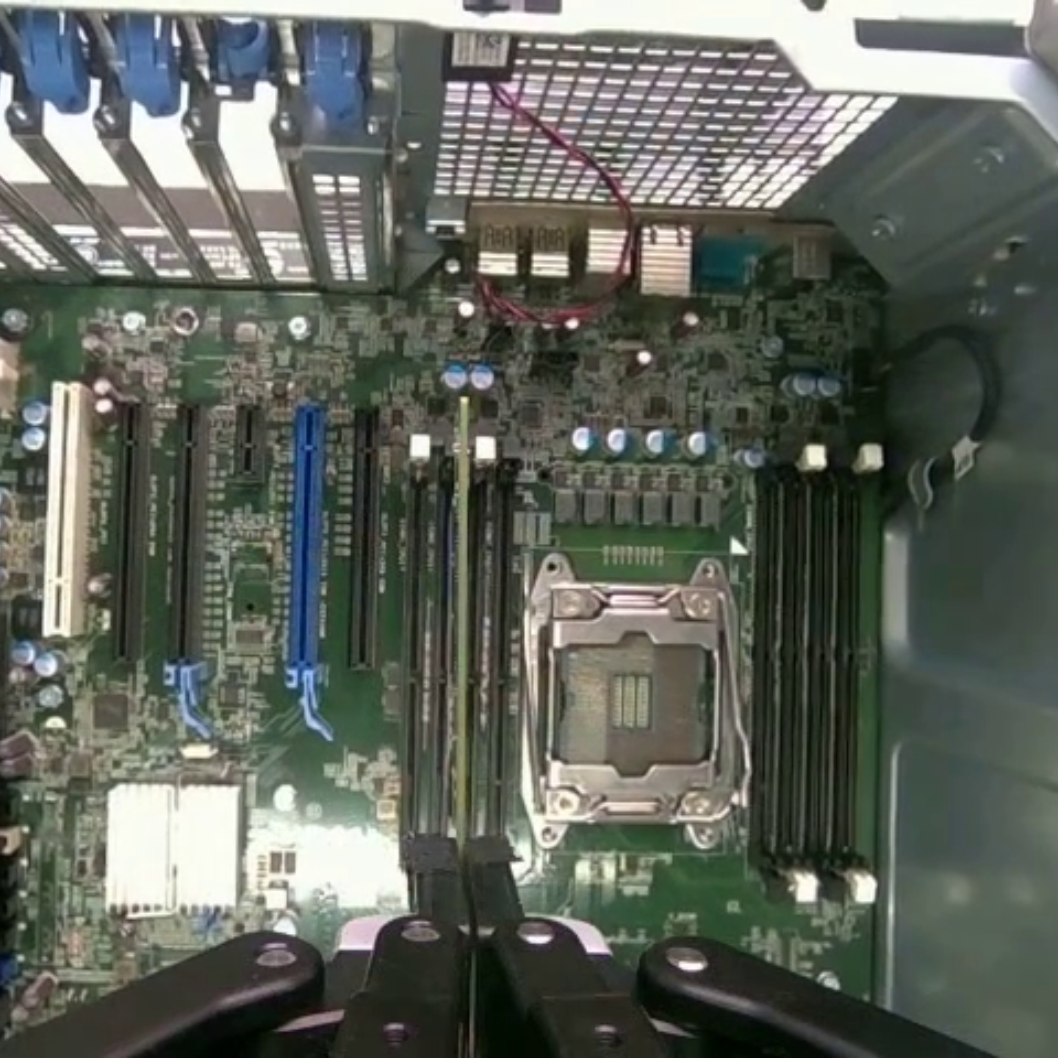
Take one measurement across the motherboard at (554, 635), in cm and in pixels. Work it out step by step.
Actual size ≈ 30.5 cm
Edge pixels: (14, 654), (873, 624)
Size in pixels = sqrt((873 - 14)^2 + (654 - 624)^2) = 860 px
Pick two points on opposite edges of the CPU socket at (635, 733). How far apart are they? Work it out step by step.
Actual size ≈ 8.3 cm
Edge pixels: (635, 585), (635, 821)
Size in pixels = 821 - 585 = 236 px
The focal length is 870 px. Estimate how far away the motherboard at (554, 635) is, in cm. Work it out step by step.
Distance = focal length * actual size / size in pixels = 870 * 30.5 / 860 = 30.9 cm
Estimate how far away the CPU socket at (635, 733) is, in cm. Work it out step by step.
Distance = focal length * actual size / size in pixels = 870 * 8.3 / 236 = 30.6 cm
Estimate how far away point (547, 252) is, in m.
0.300
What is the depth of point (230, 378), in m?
0.310
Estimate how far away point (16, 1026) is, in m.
0.296
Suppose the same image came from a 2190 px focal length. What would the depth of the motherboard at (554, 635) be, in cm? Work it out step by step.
Distance = focal length * actual size / size in pixels = 2190 * 30.5 / 860 = 77.7 cm
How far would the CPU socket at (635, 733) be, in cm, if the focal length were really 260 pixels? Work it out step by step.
Distance = focal length * actual size / size in pixels = 260 * 8.3 / 236 = 9.1 cm
